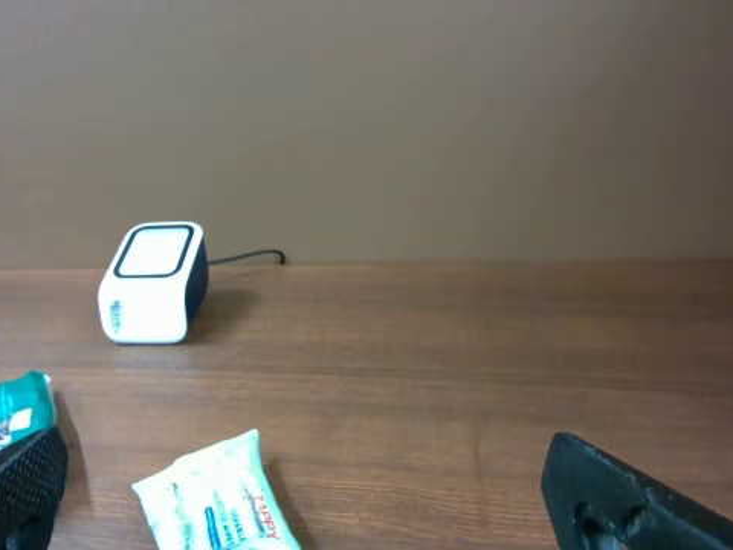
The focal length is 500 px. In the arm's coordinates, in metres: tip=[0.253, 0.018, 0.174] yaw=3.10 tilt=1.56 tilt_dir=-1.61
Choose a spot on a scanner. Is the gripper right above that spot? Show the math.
Scanner: at (150, 286)
Going straight down, the gripper lands: below the picture
Gap right in the picture: about -0.162 m
Gap up in the picture: about 0.356 m
Picture right, in the arm's axes = (cos(yaw), sin(yaw)) = (cos(3.10), sin(3.10)) = (-0.999, 0.042)
Picture up, in the arm's axes = (-sin(yaw), cos(yaw)) = (-0.042, -0.999)
Move = gap right * picture right + gap up * picture up = -0.162 * (-0.999, 0.042) + 0.356 * (-0.042, -0.999) = (0.147, -0.362) m
New position = tip + move = (0.253, 0.018) + (0.147, -0.362) = (0.400, -0.344) m
Length of the move = sqrt(0.147^2 + (-0.362)^2) = 0.391 m
Lined up (within 0.02 m)? 0.391 >= 0.02, so no
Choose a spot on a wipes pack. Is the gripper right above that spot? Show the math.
Wipes pack: at (216, 497)
Going straight down, the gripper lands: below the picture
Gap right in the picture: about -0.062 m
Gap up in the picture: about 0.128 m
Picture right, in the arm's axes = (cos(yaw), sin(yaw)) = (cos(3.10), sin(3.10)) = (-0.999, 0.042)
Picture up, in the arm's axes = (-sin(yaw), cos(yaw)) = (-0.042, -0.999)
Move = gap right * picture right + gap up * picture up = -0.062 * (-0.999, 0.042) + 0.128 * (-0.042, -0.999) = (0.057, -0.130) m
New position = tip + move = (0.253, 0.018) + (0.057, -0.130) = (0.310, -0.112) m
Length of the move = sqrt(0.057^2 + (-0.130)^2) = 0.142 m
Lined up (within 0.02 m)? 0.142 >= 0.02, so no
